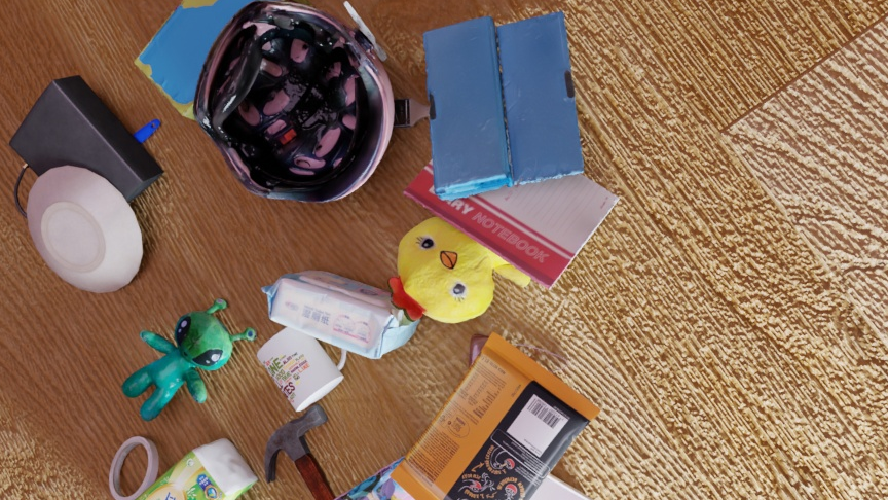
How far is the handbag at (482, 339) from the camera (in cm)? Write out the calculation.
Edge pixels: (468, 358), (568, 359)
Real size across the line of sight ≈ 12.2 cm
Size in the image = √((568 - 468)² + (359 - 358)²) = 100 px
Focal length ≈ 940 px
Depth = focal length · real size / size in the image = 940 · 12.2 / 100 = 114.7 cm
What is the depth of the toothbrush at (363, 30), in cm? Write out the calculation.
Edge pixels: (345, 1), (385, 61)
Real size across the line of sight ≈ 8.6 cm
Size in the image = √((385 - 345)² + (61 - 1)²) = 72 px
Depth = focal length · real size / size in the image = 940 · 8.6 / 72 = 112.3 cm
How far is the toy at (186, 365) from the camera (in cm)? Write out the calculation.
Edge pixels: (121, 388), (256, 332)
Real size across the line of sight ≈ 19.8 cm
Size in the image = √((256 - 121)² + (388 - 332)²) = 146 px
Depth = focal length · real size / size in the image = 940 · 19.8 / 146 = 127.5 cm
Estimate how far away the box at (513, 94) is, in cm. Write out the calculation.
Edge pixels: (485, 17), (505, 187)
Real size across the line of sight ≈ 20.3 cm
Size in the image = √((505 - 485)² + (187 - 17)²) = 171 px
Depth = focal length · real size / size in the image = 940 · 20.3 / 171 = 111.6 cm
